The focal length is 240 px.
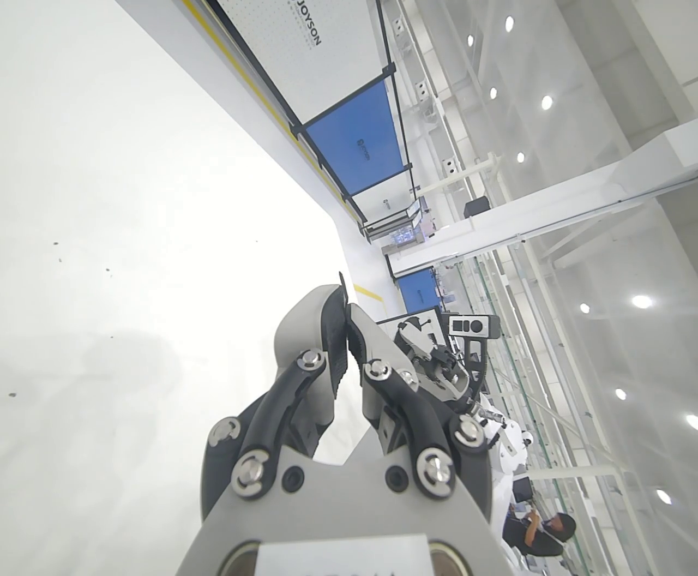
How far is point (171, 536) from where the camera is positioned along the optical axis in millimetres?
167

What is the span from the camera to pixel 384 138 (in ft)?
6.969

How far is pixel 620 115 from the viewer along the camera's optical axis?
114.16 inches

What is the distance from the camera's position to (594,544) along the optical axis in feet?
11.903

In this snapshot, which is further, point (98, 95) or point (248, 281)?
point (248, 281)

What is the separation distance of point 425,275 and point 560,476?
361.3cm

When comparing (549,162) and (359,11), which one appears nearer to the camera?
(359,11)

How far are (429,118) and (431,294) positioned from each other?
3121mm

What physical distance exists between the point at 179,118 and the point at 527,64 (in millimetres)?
5147

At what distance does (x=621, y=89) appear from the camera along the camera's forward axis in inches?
111.83

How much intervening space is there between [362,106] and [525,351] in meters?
4.400

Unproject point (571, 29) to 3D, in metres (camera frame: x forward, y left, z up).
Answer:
(3.045, -2.847, 3.371)

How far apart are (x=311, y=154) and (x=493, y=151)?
3468 mm

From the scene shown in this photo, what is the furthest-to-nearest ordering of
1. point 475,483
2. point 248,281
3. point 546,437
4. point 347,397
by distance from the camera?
point 546,437 → point 347,397 → point 248,281 → point 475,483

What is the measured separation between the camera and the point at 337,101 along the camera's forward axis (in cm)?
181.5

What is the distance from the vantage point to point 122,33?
0.781 feet

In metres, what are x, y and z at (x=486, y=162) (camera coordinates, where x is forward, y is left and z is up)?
(3.659, -2.155, 2.047)

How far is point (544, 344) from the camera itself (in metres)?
3.946

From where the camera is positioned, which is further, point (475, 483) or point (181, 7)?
point (181, 7)

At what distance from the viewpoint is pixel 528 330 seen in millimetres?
4083

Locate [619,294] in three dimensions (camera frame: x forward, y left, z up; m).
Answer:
(3.183, -3.624, 0.052)

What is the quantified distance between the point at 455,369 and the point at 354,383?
0.876 feet

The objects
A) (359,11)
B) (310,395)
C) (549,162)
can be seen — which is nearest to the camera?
(310,395)
